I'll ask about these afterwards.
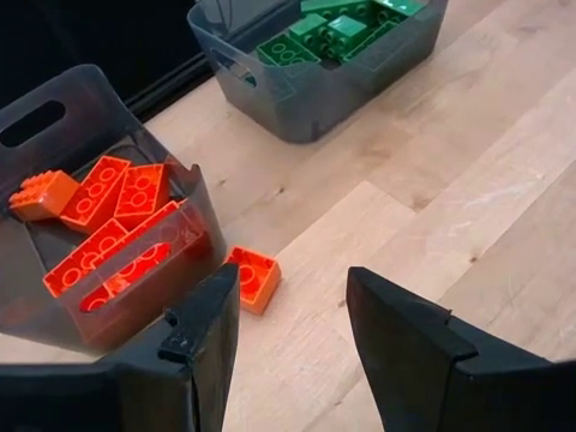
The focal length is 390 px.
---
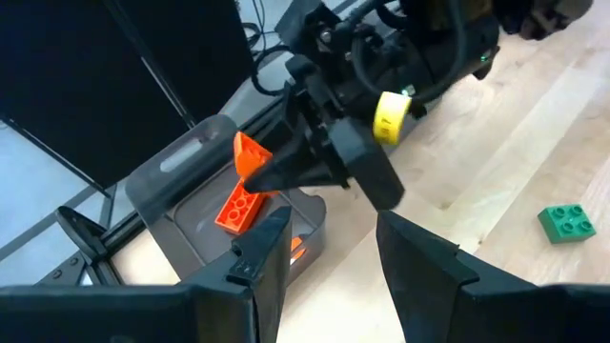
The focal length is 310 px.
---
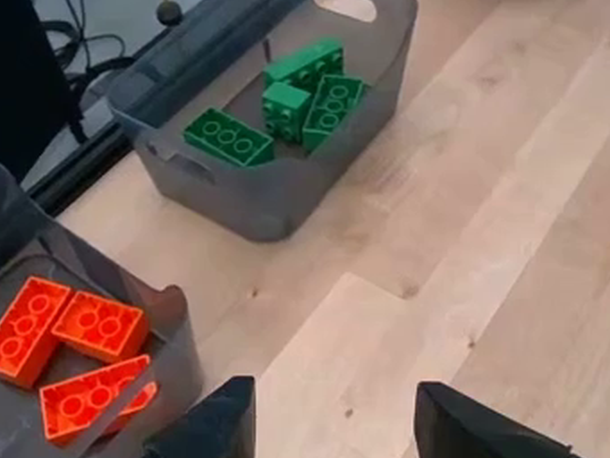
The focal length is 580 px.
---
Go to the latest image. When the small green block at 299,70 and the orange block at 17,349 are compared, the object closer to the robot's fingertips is the orange block.
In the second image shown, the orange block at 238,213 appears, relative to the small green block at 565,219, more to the left.
